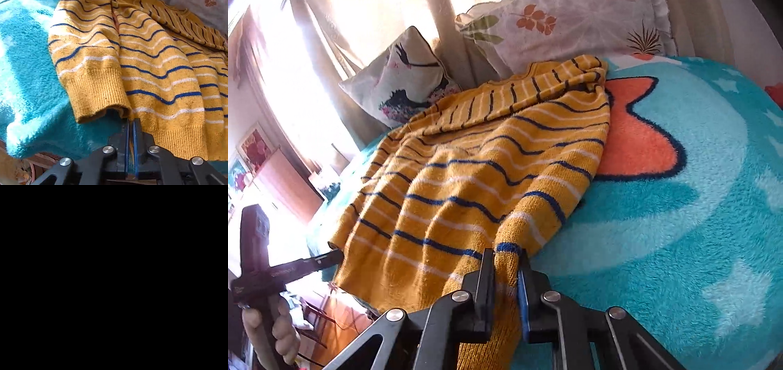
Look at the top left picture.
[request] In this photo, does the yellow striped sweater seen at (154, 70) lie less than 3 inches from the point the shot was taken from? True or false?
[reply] false
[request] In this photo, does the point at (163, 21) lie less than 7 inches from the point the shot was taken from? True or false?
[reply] false
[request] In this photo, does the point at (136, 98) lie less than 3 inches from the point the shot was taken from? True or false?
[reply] false
